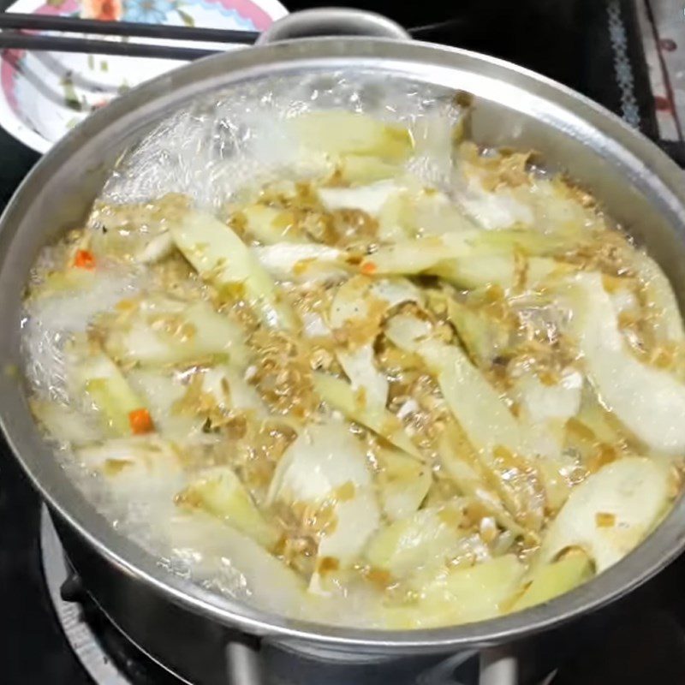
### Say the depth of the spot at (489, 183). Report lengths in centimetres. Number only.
73.4

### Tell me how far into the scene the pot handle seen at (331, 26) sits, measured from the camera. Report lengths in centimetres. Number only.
76.9

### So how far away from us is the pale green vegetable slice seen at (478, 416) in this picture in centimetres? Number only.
65.0

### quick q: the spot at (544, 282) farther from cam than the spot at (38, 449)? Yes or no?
yes

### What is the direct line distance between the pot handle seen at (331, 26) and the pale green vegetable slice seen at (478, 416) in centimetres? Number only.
22.9

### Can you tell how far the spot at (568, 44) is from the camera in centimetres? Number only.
91.4

